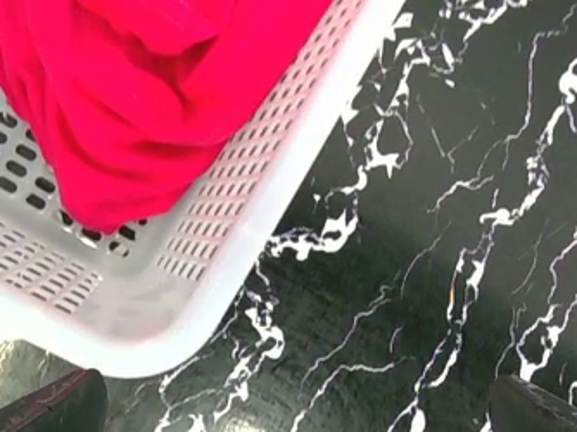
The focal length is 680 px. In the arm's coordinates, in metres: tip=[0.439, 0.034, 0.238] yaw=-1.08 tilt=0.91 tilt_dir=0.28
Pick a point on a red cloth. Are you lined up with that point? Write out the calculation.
Red cloth: at (152, 6)
Spot straight below the gripper: (191, 343)
Gap right in the image ≈ -0.027 m
Gap up in the image ≈ 0.144 m
Image right, in the arm's axes = (cos(yaw), sin(yaw)) = (cos(-1.08), sin(-1.08)) = (0.471, -0.882)
Image up, in the arm's axes = (-sin(yaw), cos(yaw)) = (0.882, 0.471)
Move = gap right × image right + gap up × image up = -0.027 × (0.471, -0.882) + 0.144 × (0.882, 0.471) = (0.114, 0.092) m
Goal = tip + move = (0.439, 0.034) + (0.114, 0.092) = (0.553, 0.126) m
Length of the move = √(0.114² + 0.092²) = 0.146 m
Lined up (within 0.02 m)? 0.146 ≥ 0.02, so no
